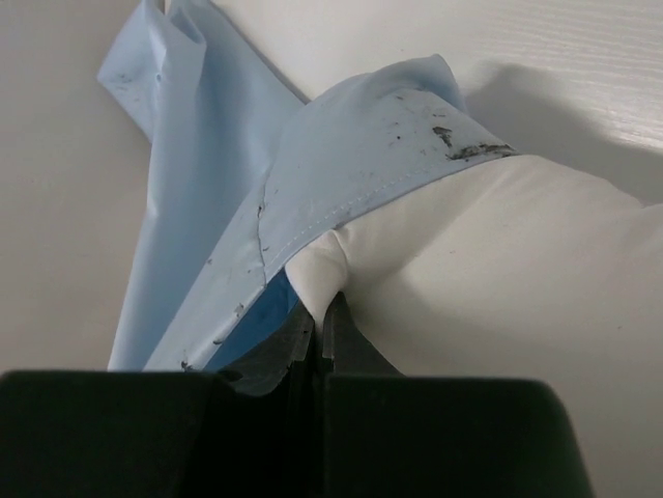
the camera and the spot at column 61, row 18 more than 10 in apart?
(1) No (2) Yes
2
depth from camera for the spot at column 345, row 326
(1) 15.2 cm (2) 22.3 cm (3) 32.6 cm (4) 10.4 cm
4
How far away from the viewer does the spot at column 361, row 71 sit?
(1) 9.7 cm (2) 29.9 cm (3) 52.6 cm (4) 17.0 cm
2
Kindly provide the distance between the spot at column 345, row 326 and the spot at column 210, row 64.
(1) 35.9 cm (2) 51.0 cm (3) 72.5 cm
1
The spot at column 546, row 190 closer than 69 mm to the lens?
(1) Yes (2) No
2
